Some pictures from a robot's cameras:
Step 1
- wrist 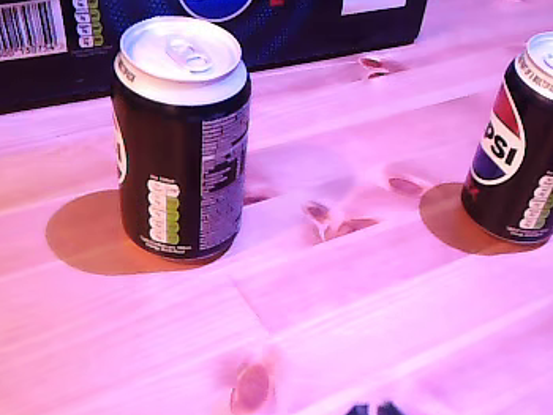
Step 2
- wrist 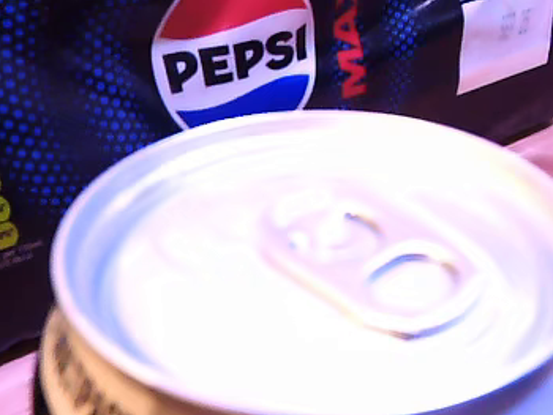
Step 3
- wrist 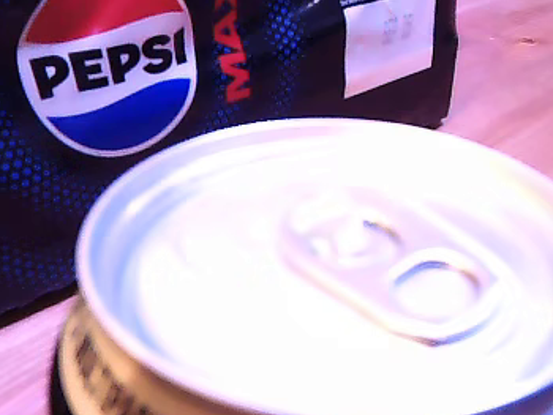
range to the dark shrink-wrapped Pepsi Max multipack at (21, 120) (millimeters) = 215
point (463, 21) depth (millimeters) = 525
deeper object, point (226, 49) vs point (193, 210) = point (226, 49)
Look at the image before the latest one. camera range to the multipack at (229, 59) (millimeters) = 229
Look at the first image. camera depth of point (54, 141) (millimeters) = 466
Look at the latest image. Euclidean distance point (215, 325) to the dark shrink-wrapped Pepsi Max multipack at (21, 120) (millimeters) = 151
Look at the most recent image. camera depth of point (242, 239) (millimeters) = 99
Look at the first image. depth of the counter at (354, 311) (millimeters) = 386
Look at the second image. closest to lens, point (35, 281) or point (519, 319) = point (519, 319)
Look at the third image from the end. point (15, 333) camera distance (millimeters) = 356
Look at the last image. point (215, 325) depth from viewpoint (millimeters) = 84
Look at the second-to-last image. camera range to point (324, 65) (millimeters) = 250
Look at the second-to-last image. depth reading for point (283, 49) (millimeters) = 239
